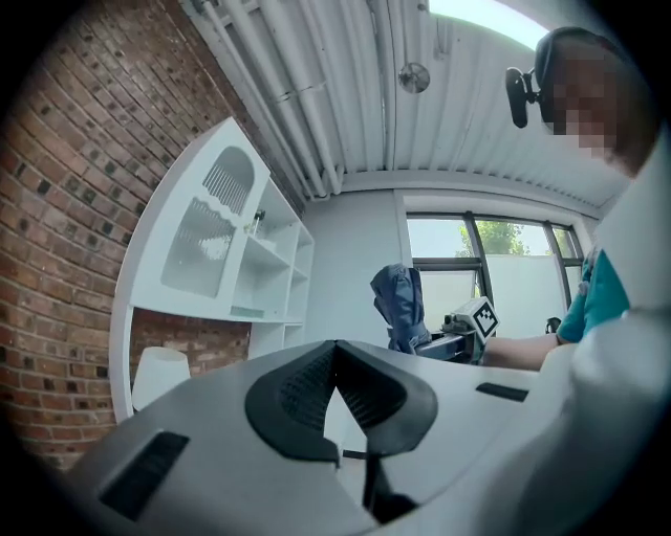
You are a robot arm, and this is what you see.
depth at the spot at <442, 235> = 171.9 cm
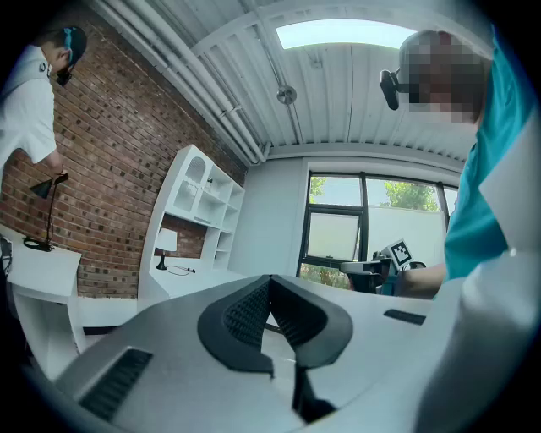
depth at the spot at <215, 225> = 148.4 cm
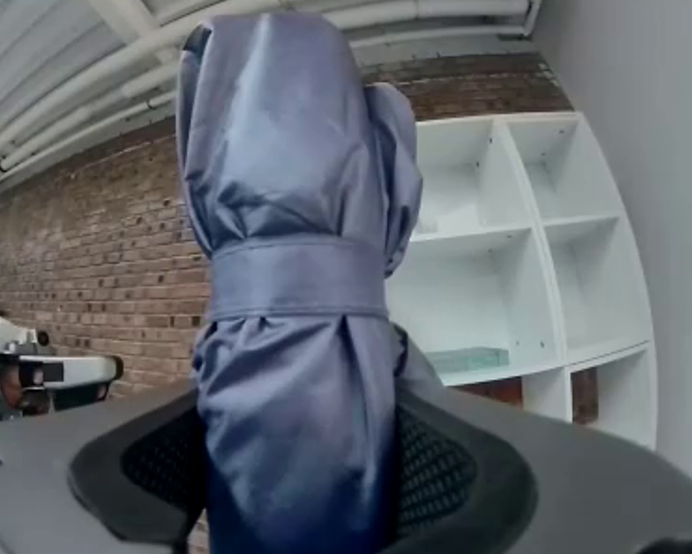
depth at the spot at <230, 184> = 7.1 cm
